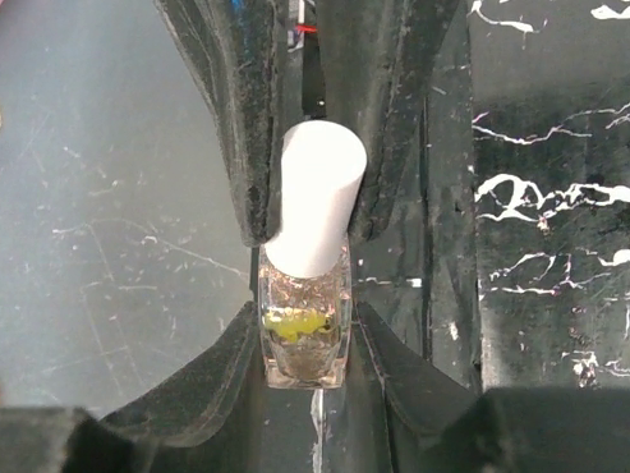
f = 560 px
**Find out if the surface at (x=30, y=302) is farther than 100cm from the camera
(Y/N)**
N

